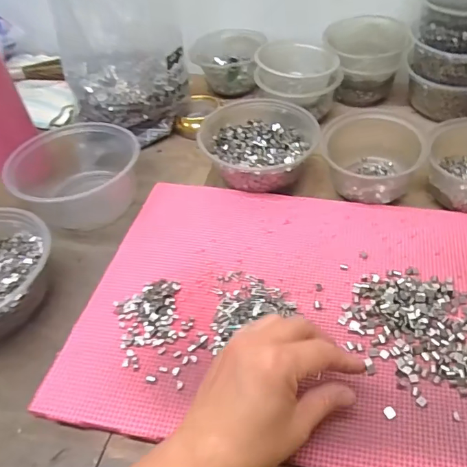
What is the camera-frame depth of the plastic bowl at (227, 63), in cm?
66.3
